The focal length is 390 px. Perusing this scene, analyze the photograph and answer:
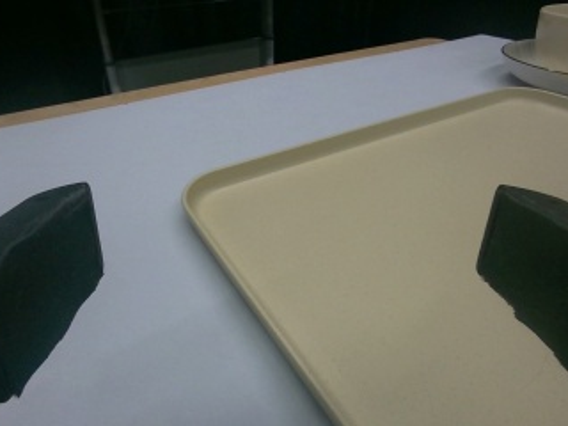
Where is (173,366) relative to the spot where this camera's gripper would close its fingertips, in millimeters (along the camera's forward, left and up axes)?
(53, 46, -70)

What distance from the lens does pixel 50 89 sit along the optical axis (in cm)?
152.0

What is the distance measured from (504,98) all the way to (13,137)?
18.98 inches

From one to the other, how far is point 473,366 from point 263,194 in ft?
0.514

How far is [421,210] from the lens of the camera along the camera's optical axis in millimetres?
252

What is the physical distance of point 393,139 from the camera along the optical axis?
1.087ft

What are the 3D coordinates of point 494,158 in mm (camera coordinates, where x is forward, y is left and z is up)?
(308, -164, 42)

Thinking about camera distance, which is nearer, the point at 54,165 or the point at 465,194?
the point at 465,194

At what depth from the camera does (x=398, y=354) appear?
0.167 m

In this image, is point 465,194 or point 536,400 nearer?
point 536,400

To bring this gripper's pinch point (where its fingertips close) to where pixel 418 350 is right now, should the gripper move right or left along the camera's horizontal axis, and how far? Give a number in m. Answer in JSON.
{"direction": "right", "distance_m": 0.058}

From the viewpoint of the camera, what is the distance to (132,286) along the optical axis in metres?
0.196

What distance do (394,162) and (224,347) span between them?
0.650 ft

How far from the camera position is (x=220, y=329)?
177 mm

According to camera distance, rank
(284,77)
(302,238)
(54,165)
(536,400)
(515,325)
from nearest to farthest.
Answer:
(536,400) < (515,325) < (302,238) < (54,165) < (284,77)

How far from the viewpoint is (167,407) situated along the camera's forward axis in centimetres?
14.6

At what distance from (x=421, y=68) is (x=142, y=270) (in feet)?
1.484

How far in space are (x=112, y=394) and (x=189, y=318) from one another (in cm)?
4.5

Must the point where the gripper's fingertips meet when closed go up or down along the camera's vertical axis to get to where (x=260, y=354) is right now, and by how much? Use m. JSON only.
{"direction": "down", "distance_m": 0.066}

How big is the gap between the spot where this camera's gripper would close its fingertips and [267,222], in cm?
13.2

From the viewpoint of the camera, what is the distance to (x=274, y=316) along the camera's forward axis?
18.1 centimetres

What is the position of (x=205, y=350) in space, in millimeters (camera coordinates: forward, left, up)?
(167, 35, -60)

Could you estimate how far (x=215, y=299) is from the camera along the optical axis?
0.191 m

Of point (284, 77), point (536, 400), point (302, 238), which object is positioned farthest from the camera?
point (284, 77)

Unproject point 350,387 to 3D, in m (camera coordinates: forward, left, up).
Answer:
(0.154, -0.026, -0.070)

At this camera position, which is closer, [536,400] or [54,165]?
[536,400]

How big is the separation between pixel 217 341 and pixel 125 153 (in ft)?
0.679
